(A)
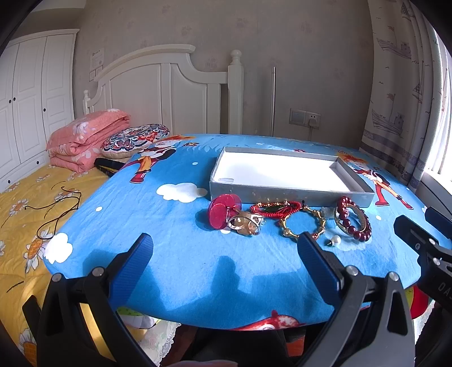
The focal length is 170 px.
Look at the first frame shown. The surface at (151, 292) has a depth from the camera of 0.135m.
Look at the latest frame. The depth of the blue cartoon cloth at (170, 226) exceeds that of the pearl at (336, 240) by 0.041m.
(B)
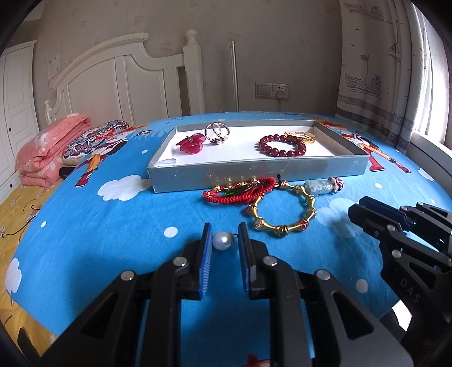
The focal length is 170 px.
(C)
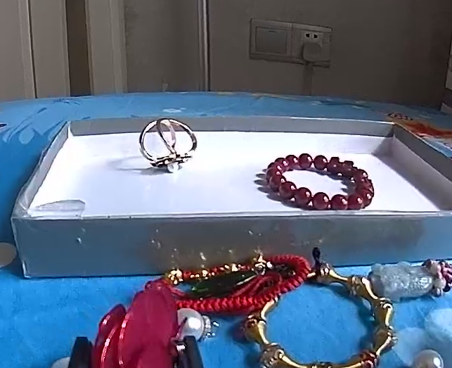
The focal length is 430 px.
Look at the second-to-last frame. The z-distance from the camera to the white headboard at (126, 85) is 0.763m.
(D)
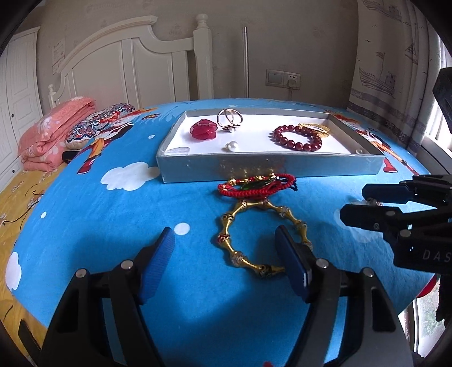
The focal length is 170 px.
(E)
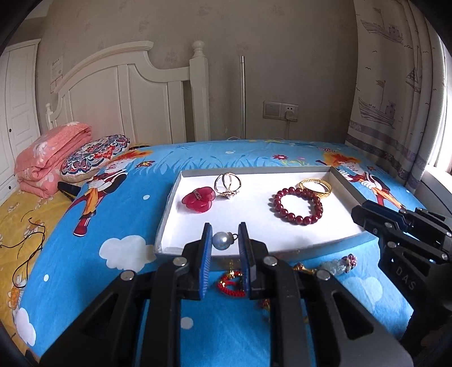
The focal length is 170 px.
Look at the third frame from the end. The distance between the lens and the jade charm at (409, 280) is 0.194m.
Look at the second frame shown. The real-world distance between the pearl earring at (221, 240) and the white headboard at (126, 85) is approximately 1.054m.
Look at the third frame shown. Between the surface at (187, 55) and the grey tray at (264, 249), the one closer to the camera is the grey tray at (264, 249).
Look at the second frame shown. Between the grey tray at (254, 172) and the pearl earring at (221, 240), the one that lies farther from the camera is the grey tray.
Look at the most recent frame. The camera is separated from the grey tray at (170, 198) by 0.225m.
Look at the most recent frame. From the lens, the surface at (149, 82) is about 0.716m away.
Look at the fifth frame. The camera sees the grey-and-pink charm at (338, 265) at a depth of 0.147m.
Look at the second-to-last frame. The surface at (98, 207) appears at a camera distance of 0.153m.
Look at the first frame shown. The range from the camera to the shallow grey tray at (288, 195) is 0.245m.
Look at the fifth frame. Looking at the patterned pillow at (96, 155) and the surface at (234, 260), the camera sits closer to the surface at (234, 260).
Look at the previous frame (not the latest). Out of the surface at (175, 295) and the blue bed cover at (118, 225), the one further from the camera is the blue bed cover at (118, 225).
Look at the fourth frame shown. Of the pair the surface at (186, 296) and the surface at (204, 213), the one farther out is the surface at (204, 213).
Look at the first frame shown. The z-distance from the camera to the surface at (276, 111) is 0.869m.
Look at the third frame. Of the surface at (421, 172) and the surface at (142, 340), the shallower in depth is the surface at (142, 340).
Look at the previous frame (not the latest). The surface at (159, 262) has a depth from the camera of 0.087m.
